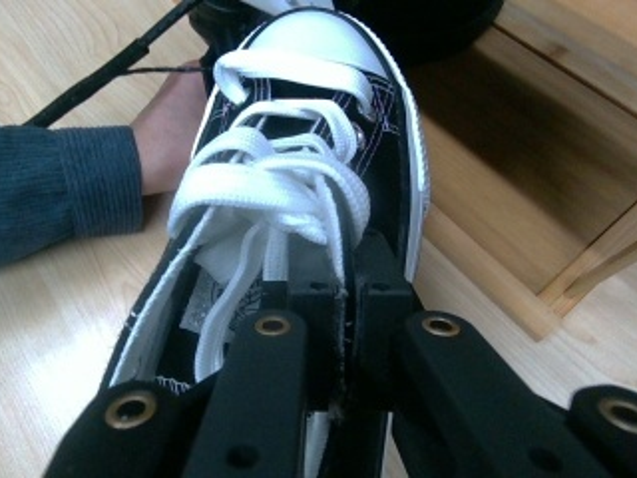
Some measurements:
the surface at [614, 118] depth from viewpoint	0.37 meters
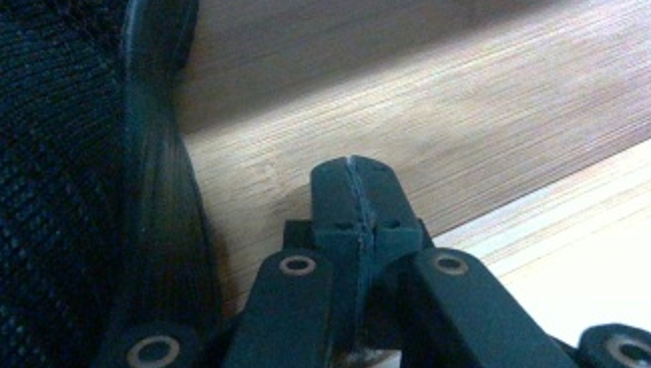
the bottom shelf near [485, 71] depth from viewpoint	0.14 meters
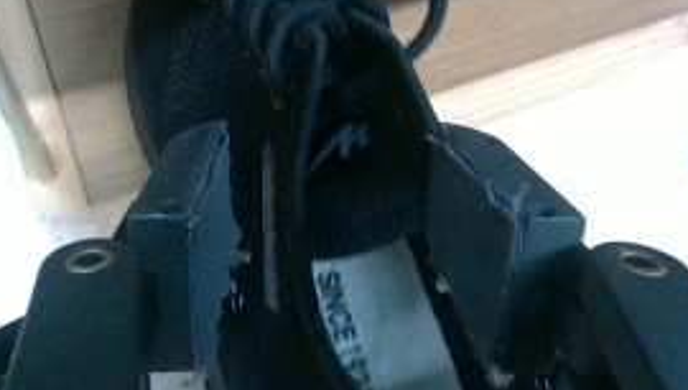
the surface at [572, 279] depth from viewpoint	0.08 meters
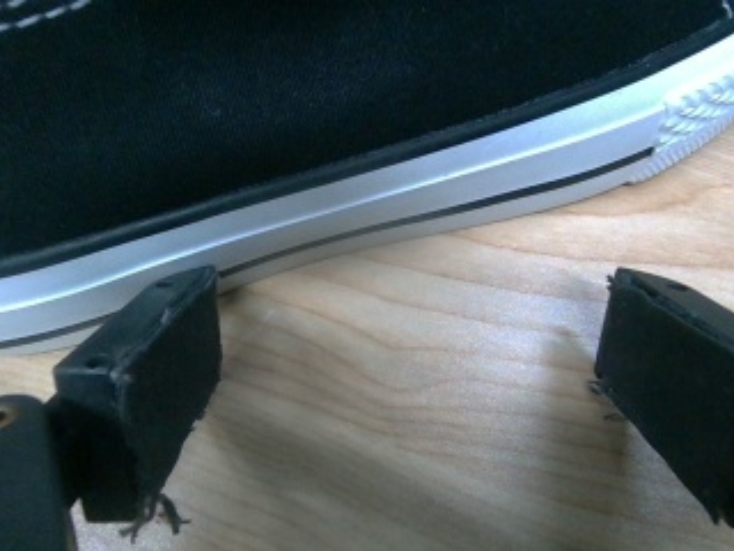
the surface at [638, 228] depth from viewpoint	0.12 meters
